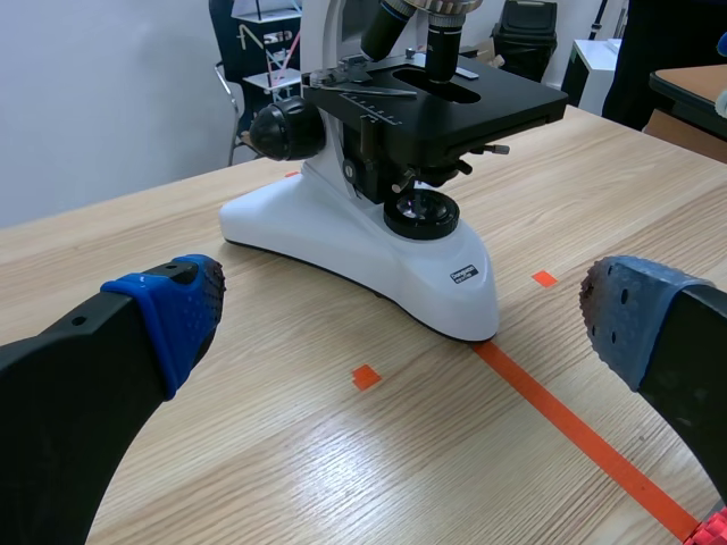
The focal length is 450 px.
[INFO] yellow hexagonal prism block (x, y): not in the image
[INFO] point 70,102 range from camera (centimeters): 123.3
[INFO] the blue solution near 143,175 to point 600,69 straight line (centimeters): not in this picture
